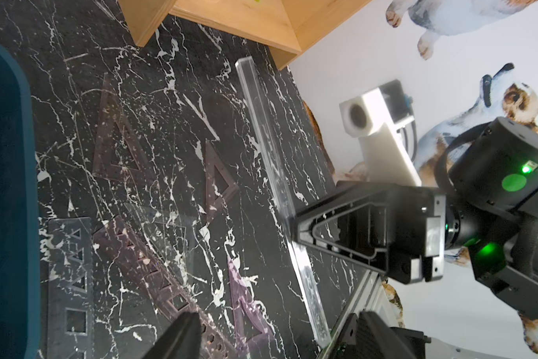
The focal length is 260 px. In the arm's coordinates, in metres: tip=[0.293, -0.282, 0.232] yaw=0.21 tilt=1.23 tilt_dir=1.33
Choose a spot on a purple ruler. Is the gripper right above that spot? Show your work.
Purple ruler: pixel (156, 273)
Where the gripper would land: (71, 338)
Gap right in the image ~ 0.057 m
Gap up in the image ~ 0.057 m
Image right, in the arm's axes = (cos(yaw), sin(yaw)) = (cos(0.21), sin(0.21)) = (0.978, 0.208)
Image up, in the arm's axes = (-sin(yaw), cos(yaw)) = (-0.208, 0.978)
Move = gap right * image right + gap up * image up = 0.057 * (0.978, 0.208) + 0.057 * (-0.208, 0.978) = (0.044, 0.068) m
Goal = tip + move = (0.293, -0.282) + (0.044, 0.068) = (0.337, -0.214) m
Length of the move = sqrt(0.044**2 + 0.068**2) = 0.081 m
Lined up (within 0.02 m)? 0.081 >= 0.02, so no
